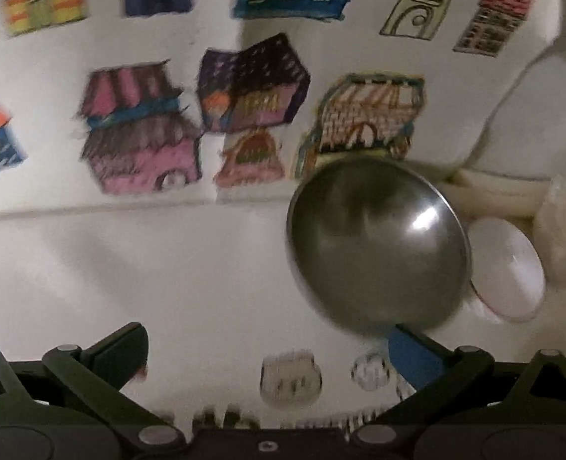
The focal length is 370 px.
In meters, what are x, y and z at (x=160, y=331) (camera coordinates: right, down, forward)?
(-0.080, 0.066, 0.227)

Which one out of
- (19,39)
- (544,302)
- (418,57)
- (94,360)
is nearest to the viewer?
(94,360)

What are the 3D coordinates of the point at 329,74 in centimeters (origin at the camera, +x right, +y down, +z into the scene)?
(2.7, -8.8, 19.7)

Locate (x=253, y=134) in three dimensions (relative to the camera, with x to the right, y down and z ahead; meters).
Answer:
(-0.018, -0.060, 0.230)

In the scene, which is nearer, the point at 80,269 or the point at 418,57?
the point at 418,57

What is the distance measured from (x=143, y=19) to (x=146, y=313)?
0.584ft

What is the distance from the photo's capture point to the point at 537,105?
0.779 ft

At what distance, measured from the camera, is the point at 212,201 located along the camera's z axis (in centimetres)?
27.9

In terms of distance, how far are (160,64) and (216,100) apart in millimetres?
40

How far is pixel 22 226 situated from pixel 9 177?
0.152 ft

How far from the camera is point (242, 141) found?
233 millimetres

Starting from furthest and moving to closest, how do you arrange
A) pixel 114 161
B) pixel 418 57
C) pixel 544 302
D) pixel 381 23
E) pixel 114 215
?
pixel 544 302, pixel 114 215, pixel 114 161, pixel 418 57, pixel 381 23

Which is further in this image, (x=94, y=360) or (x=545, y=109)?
(x=545, y=109)

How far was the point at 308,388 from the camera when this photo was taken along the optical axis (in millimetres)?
225

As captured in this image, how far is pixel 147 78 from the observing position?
0.177 meters

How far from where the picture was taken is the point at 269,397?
0.218m

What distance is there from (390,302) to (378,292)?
0.035ft

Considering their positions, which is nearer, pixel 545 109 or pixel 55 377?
pixel 55 377

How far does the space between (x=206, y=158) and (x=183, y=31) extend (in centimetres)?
9.8

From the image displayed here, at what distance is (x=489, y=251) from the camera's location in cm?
27.5

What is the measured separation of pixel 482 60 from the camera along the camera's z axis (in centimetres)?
19.7

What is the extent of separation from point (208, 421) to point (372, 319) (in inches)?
4.69

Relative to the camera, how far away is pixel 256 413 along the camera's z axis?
21.2cm
